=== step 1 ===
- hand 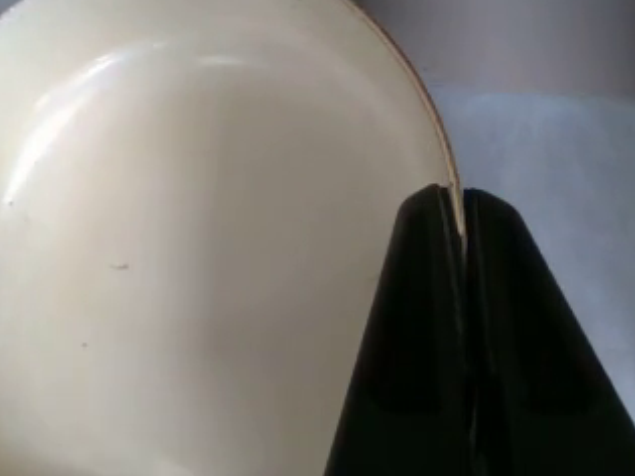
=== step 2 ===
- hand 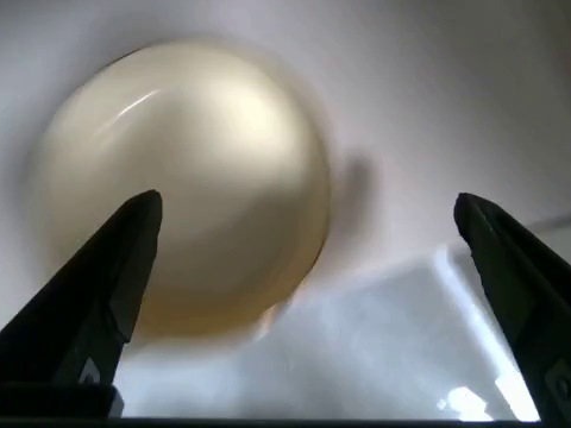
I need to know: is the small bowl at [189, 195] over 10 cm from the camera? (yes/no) Yes.
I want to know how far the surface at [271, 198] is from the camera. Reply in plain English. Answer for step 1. 16.3 cm or so.
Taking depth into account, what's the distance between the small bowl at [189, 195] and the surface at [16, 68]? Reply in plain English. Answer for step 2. Approximately 14.6 cm.
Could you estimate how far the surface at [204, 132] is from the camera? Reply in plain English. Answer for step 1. It's about 17.0 cm away.
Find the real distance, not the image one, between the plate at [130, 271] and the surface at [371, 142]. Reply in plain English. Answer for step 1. I'd say 7.2 cm.
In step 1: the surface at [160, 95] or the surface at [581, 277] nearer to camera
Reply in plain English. Pretty sure it's the surface at [160, 95].
